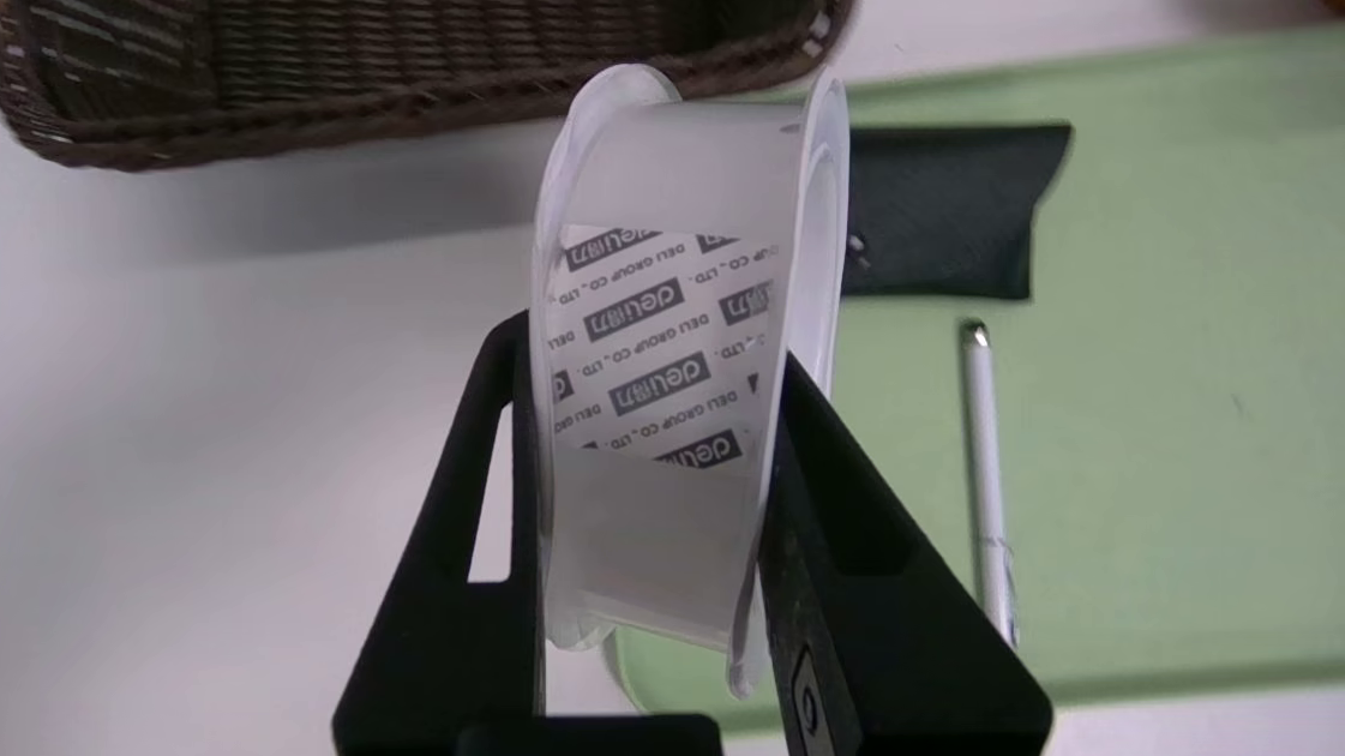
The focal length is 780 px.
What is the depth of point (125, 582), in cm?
34.8
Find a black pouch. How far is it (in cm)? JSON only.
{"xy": [943, 209], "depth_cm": 29.8}
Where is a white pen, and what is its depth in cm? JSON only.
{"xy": [986, 473], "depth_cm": 32.2}
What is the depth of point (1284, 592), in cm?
31.1
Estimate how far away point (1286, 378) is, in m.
0.318
